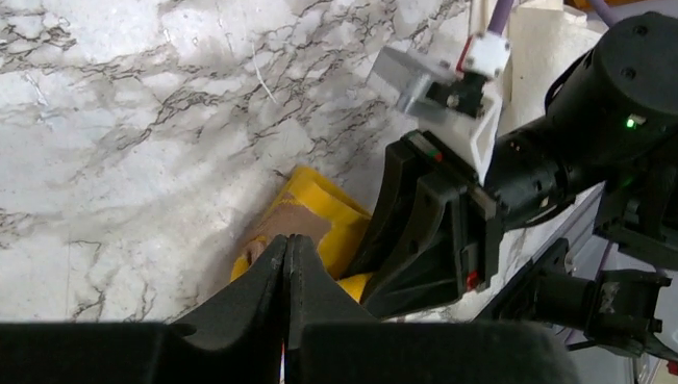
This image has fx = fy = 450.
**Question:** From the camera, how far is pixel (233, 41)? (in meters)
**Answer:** around 0.275m

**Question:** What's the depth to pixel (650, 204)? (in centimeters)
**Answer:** around 26.9cm

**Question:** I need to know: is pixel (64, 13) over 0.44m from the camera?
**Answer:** no

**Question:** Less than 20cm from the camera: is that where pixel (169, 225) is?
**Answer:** no

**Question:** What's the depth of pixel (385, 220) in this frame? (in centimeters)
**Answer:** around 28.6cm

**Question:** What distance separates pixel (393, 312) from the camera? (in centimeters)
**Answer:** around 30.2cm

